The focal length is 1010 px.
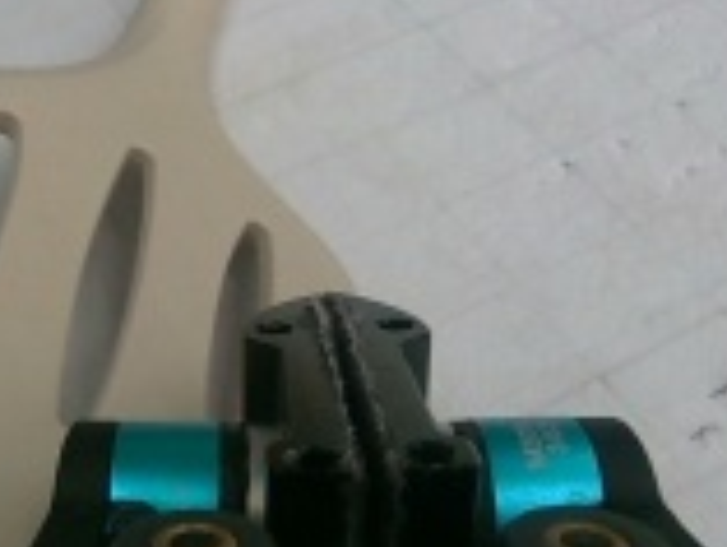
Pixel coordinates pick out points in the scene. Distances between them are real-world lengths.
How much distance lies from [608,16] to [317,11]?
5.5 cm

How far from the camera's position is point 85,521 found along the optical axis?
0.259 ft

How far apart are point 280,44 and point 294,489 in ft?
0.43

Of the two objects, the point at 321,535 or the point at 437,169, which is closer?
the point at 321,535

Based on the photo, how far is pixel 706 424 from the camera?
0.480 feet

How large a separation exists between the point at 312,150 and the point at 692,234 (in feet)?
0.21

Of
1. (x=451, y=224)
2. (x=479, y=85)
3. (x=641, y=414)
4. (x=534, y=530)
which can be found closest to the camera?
(x=534, y=530)

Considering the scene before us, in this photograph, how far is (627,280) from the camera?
0.532ft

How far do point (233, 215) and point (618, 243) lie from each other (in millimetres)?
61

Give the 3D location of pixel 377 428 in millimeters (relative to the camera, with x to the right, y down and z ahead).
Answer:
(1, 13, 84)

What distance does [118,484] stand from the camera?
82 millimetres

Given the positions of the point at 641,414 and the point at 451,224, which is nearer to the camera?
the point at 641,414

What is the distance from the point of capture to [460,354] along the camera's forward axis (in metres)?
0.15

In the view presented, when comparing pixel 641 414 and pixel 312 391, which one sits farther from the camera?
pixel 641 414

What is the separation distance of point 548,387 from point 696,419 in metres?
0.02

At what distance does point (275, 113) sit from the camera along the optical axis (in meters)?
0.18

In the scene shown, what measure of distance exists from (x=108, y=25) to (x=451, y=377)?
10.2 cm

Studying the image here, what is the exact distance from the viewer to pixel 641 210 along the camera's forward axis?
0.17 metres

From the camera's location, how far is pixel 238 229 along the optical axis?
16.4 cm

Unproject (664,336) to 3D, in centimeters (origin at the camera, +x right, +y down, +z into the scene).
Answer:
(4.4, 1.0, 15.6)

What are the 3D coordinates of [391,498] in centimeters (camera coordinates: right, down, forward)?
(0.2, 1.8, 7.8)

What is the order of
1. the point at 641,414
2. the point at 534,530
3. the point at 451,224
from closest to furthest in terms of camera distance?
the point at 534,530, the point at 641,414, the point at 451,224

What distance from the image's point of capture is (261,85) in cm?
18.8
